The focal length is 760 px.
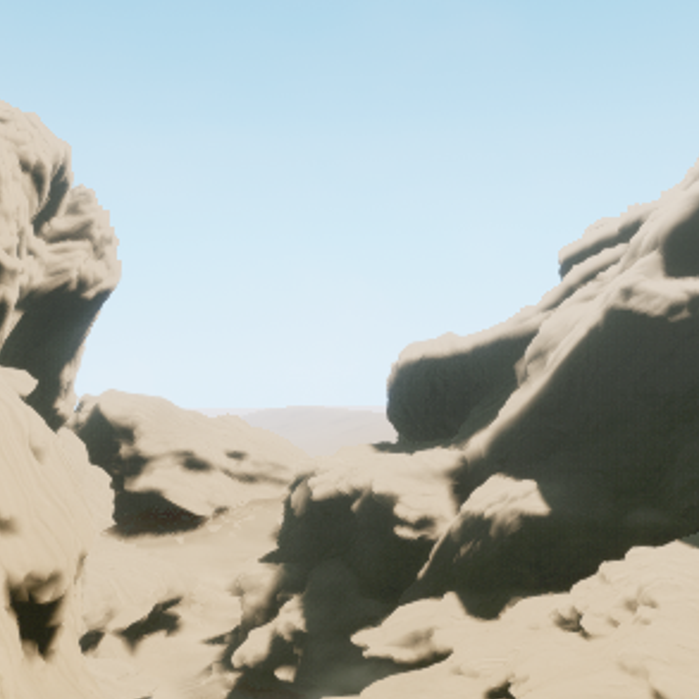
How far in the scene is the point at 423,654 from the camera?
4980 centimetres

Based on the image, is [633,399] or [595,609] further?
[633,399]

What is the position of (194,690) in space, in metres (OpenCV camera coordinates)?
(-13.57, 30.20, 64.48)

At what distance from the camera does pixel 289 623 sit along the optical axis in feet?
208

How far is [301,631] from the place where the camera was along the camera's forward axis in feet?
204

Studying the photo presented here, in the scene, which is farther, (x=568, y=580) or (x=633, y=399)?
(x=633, y=399)

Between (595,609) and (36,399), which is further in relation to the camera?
(36,399)

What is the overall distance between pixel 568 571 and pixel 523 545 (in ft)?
12.6

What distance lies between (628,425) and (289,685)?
3495cm

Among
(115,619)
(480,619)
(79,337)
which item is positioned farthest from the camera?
(115,619)

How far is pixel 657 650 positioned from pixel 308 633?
113 ft

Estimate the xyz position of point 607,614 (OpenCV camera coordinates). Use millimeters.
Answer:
(14686, 15132, 41058)

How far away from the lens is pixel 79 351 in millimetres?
69508

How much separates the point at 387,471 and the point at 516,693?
3300cm

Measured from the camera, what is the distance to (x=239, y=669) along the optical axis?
65.9 m

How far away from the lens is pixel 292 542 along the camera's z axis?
77424 millimetres

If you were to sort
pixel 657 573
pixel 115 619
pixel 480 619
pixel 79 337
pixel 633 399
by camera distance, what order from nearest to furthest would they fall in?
1. pixel 657 573
2. pixel 480 619
3. pixel 633 399
4. pixel 79 337
5. pixel 115 619

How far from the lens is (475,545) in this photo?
56312 mm

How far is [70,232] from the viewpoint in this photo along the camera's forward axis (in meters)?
62.4

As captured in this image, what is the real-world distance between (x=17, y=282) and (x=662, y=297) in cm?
4847

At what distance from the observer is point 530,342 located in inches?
3143

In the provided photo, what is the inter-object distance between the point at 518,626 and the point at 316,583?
86.9ft

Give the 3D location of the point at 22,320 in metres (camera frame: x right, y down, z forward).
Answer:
(-22.80, -1.59, 55.59)
